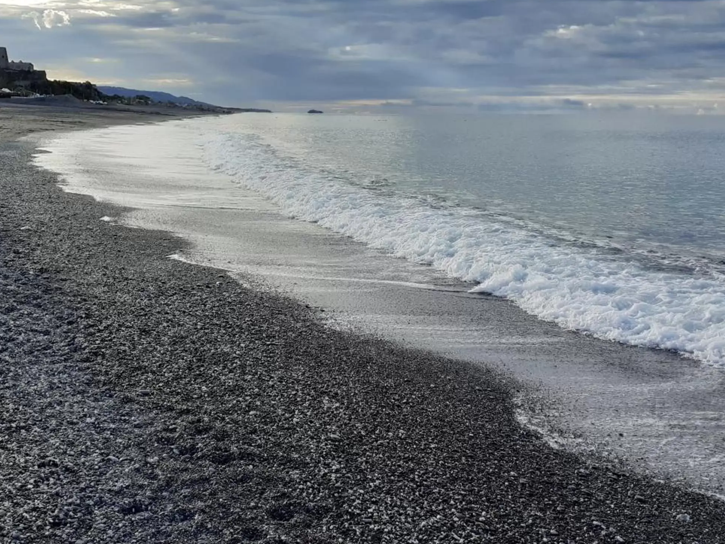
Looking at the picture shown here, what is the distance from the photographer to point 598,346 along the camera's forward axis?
852cm

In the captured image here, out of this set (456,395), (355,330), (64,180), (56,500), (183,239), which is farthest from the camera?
(64,180)

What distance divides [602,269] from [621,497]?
25.3 feet

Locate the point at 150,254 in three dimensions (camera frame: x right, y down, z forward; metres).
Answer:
(-3.58, -0.30, 11.90)

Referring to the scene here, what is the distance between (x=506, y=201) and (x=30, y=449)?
1909 centimetres

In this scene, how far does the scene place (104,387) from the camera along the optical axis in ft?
20.7

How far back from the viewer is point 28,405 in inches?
229

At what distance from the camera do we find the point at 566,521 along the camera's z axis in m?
4.59

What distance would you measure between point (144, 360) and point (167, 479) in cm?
243

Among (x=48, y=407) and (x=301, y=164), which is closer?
(x=48, y=407)

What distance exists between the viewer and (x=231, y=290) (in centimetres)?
991

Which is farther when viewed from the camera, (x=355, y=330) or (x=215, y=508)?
(x=355, y=330)

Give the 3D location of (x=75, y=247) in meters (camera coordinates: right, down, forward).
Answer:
(-4.93, -0.42, 12.06)

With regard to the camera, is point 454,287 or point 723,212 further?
point 723,212

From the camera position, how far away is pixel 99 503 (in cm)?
446

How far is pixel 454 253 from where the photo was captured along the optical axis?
1336 cm

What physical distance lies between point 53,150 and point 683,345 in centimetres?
3035

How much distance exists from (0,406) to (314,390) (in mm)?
2601

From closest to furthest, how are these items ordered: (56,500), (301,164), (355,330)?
(56,500), (355,330), (301,164)

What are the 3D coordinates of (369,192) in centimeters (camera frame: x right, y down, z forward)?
(22, -260, 2299)

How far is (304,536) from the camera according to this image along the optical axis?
4264 mm

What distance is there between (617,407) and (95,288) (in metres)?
6.74

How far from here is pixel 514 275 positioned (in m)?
11.4
